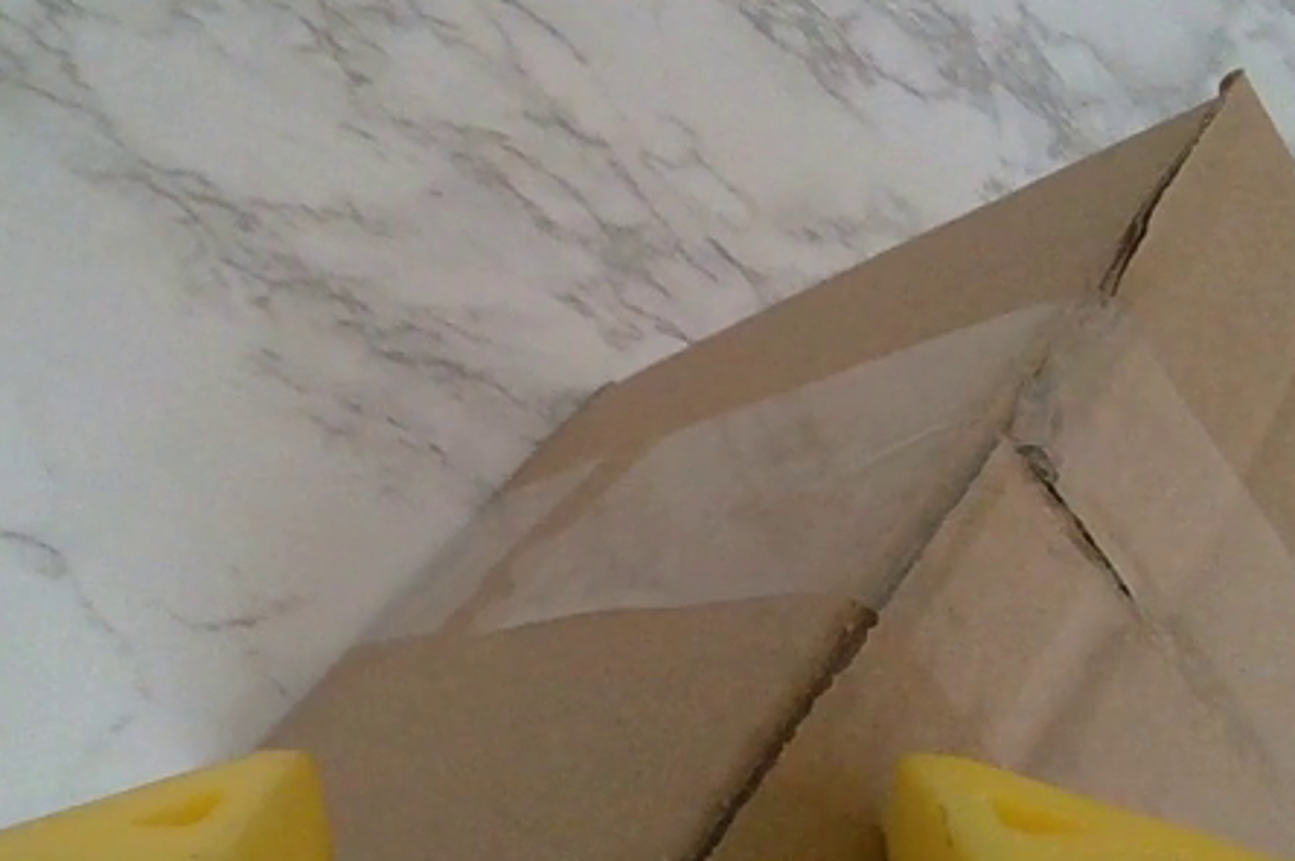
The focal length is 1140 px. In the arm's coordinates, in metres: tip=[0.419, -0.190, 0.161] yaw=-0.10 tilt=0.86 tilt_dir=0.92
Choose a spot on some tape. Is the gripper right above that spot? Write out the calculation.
Tape: pixel (766, 484)
Where the gripper would land: (601, 818)
Gap right in the picture ≈ 0.034 m
Gap up in the picture ≈ 0.035 m
Picture right, in the arm's axes = (cos(yaw), sin(yaw)) = (cos(-0.10), sin(-0.10)) = (0.995, -0.100)
Picture up, in the arm's axes = (-sin(yaw), cos(yaw)) = (0.100, 0.995)
Move = gap right × picture right + gap up × picture up = 0.034 × (0.995, -0.100) + 0.035 × (0.100, 0.995) = (0.037, 0.031) m
New position = tip + move = (0.419, -0.190) + (0.037, 0.031) = (0.456, -0.159) m
Length of the move = √(0.037² + 0.031²) = 0.048 m
Lined up (within 0.02 m)? 0.048 ≥ 0.02, so no
